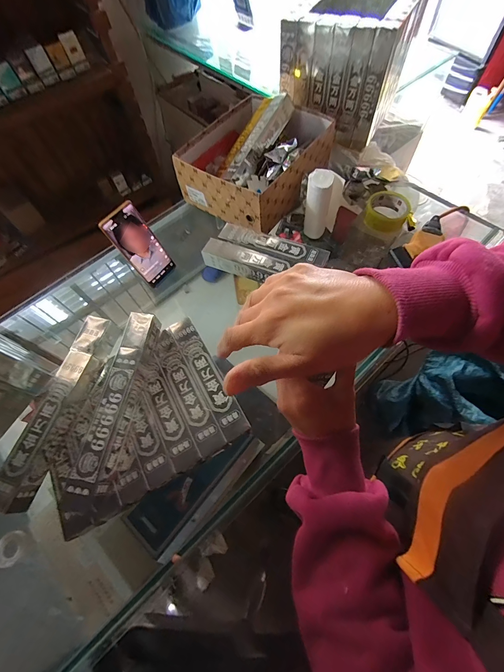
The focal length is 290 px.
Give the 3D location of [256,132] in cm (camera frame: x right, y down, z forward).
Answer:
(1.0, -45.6, 64.7)

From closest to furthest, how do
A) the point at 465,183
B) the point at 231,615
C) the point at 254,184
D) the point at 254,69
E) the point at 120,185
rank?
the point at 254,184 → the point at 231,615 → the point at 254,69 → the point at 120,185 → the point at 465,183

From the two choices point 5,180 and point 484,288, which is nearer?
point 484,288

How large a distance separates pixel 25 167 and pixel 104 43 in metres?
0.56

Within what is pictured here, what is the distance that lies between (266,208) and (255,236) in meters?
0.06

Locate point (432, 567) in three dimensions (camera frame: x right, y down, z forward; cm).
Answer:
(13.4, 17.2, 21.4)

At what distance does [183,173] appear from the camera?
0.63 m

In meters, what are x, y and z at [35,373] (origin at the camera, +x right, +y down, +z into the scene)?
(-0.373, 0.065, 0.499)

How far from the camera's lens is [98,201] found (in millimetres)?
1367

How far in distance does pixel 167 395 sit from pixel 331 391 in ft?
0.94

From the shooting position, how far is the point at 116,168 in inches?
53.84

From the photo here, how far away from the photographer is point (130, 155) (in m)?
1.32

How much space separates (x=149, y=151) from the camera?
4.333 feet

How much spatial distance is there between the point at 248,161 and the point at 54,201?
3.562 ft

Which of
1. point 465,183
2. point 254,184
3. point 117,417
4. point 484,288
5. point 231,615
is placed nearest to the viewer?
point 484,288

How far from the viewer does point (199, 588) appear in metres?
0.99

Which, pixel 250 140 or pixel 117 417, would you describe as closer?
pixel 117 417

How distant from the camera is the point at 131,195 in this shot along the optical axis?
54.39 inches

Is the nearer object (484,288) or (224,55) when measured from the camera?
(484,288)

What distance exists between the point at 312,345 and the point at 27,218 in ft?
5.06

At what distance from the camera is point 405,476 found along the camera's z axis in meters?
0.36

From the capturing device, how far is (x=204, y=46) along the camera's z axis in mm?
1190

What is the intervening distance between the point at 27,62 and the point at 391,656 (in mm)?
1530
